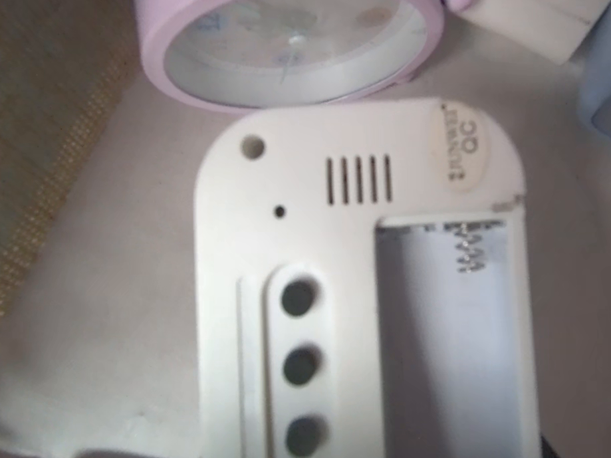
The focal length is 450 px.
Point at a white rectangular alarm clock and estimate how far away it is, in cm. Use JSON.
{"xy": [343, 407], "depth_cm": 6.3}
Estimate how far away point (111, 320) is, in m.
0.131
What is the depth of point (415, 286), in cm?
7.2
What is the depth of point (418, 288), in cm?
7.2
